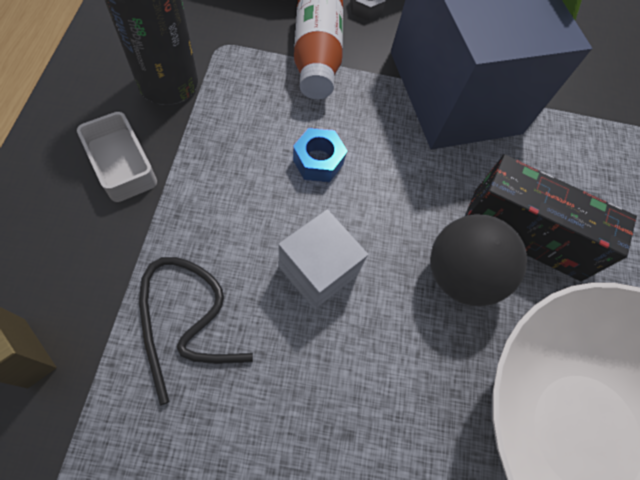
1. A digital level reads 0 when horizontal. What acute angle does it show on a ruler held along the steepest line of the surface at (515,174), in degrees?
0
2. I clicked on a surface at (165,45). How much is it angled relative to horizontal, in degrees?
90
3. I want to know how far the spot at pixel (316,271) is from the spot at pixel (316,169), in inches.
4.0
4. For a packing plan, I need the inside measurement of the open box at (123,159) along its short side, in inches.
1.3
